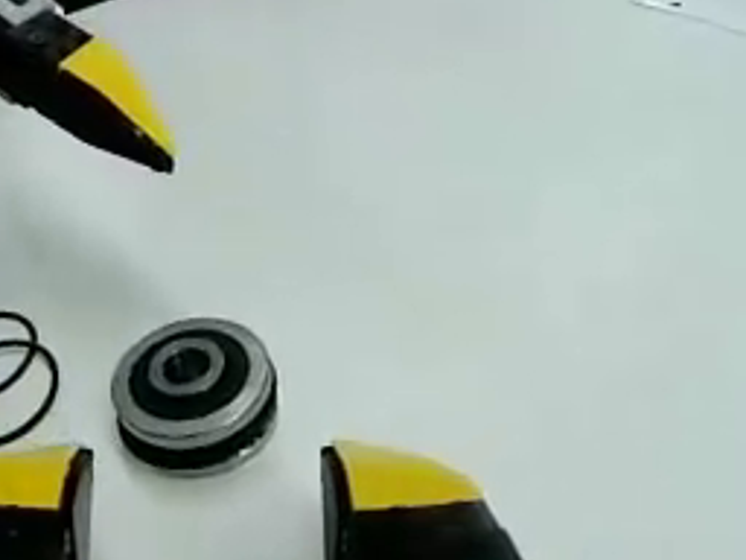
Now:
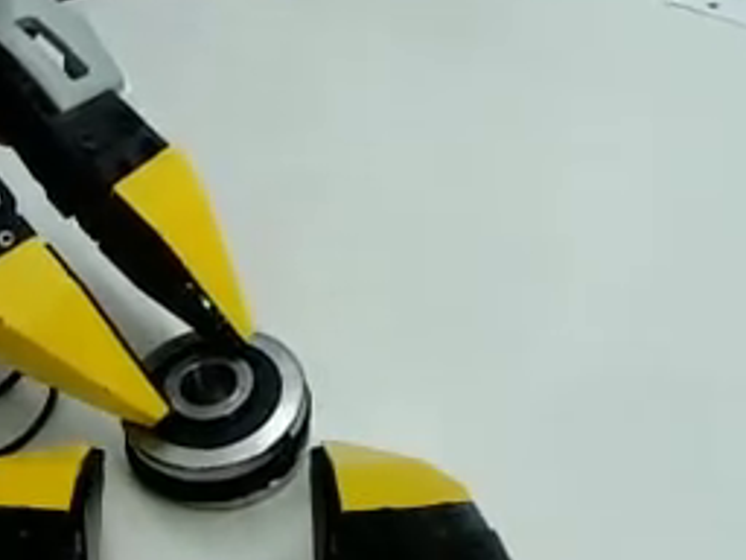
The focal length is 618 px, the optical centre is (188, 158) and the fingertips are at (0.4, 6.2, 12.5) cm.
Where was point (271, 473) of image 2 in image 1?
[243, 440]
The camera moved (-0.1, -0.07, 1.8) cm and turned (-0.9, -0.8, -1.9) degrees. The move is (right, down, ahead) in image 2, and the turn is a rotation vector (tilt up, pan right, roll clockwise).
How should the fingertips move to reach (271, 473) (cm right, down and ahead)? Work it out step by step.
Same point in image 1: (243, 440)
Lens distortion: too large to triangulate
Depth by eye ~ 11.9 cm
Right of the camera ~ 1.8 cm
Down from the camera ~ 6.7 cm
From the fingertips = (right, down, depth) - fingertips = (1.8, 6.7, 11.9) - (0.4, 6.2, 12.5) = (1.4, 0.5, -0.6) cm
Between the fingers? yes
